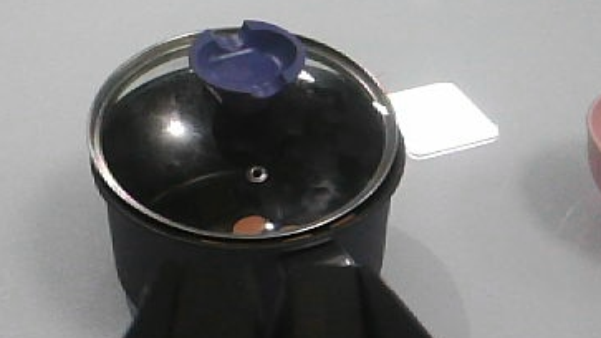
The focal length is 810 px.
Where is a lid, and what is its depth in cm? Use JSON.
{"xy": [235, 133], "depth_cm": 42.4}
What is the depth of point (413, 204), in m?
0.53
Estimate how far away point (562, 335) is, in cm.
44.7
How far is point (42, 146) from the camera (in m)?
0.58
